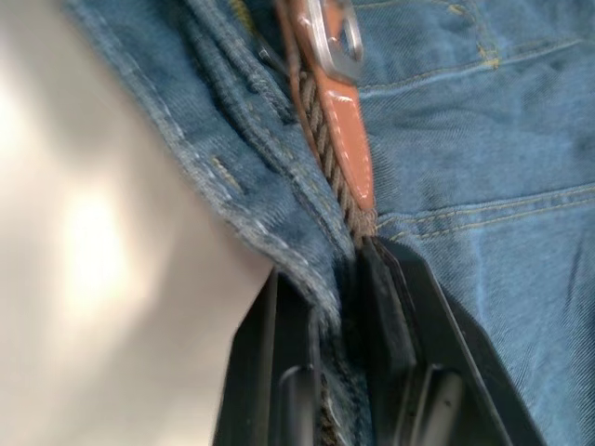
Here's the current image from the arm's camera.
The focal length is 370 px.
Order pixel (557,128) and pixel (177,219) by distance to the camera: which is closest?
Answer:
Pixel (177,219).
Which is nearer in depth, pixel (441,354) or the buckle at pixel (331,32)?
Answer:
Pixel (441,354).
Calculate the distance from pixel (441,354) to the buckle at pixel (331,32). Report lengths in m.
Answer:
0.075 m.
